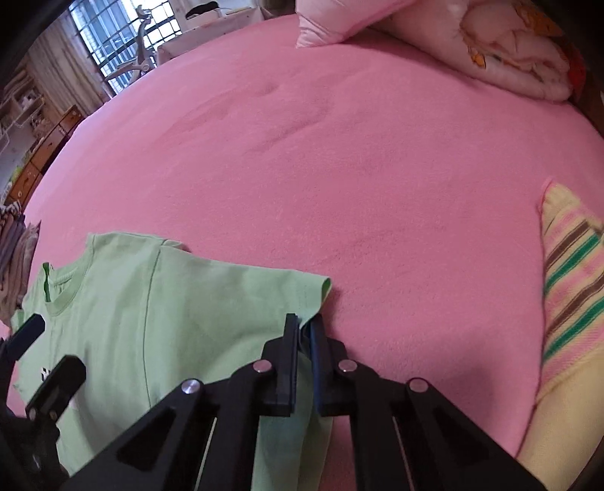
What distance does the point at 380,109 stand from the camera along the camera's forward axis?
0.641ft

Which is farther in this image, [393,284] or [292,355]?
[393,284]

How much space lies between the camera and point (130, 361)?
0.402ft

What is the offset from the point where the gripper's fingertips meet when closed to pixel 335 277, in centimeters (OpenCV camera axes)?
(1.7, -2.7, 0.0)

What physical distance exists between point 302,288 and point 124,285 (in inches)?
5.90

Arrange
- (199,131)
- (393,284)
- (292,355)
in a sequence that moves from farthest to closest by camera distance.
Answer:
(199,131), (393,284), (292,355)

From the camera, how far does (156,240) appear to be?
161 mm

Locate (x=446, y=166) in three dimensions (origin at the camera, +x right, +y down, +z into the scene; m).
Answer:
(0.119, -0.077, 0.153)

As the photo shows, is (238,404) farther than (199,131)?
No

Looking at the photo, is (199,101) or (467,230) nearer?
(467,230)

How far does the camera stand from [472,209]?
13.4 centimetres

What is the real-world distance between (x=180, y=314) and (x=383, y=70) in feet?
1.296

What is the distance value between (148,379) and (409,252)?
18.9 centimetres

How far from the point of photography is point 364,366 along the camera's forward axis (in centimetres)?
7.7

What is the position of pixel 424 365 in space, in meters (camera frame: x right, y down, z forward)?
(0.064, 0.056, 0.101)

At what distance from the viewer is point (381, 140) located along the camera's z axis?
0.174 m

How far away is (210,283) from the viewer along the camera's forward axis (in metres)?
0.139

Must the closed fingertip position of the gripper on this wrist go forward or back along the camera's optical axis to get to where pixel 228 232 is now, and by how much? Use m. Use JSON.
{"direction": "forward", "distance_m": 0.025}

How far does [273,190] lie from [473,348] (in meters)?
0.169

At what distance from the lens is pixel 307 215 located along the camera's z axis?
0.493 feet

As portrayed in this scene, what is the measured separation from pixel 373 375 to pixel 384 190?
0.123 metres

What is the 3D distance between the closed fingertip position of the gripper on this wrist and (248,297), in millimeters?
36

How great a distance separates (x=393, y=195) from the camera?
14.8 centimetres

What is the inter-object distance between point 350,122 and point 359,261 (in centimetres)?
14.5

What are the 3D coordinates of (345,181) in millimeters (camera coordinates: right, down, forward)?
(31, -56, 158)

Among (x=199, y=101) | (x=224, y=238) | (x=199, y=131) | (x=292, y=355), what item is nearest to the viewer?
(x=292, y=355)

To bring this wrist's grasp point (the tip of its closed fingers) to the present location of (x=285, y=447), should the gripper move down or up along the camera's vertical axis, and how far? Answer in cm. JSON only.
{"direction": "down", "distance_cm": 6.5}
